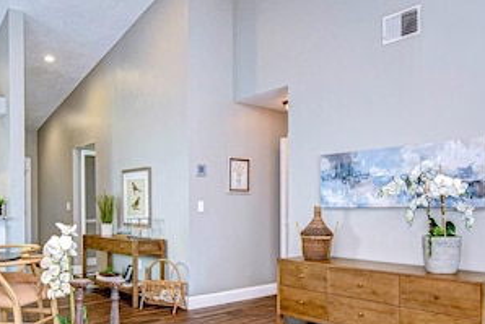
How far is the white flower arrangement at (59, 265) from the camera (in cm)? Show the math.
Edges: (63, 223), (53, 299)
Real size ~ 31.8 cm
Apparent size = sqrt((63 - 53)**2 + (299 - 223)**2) = 77 px
Focal length ~ 480 px
Distance = focal length * real size / apparent size = 480 * 31.8 / 77 = 198.2 cm
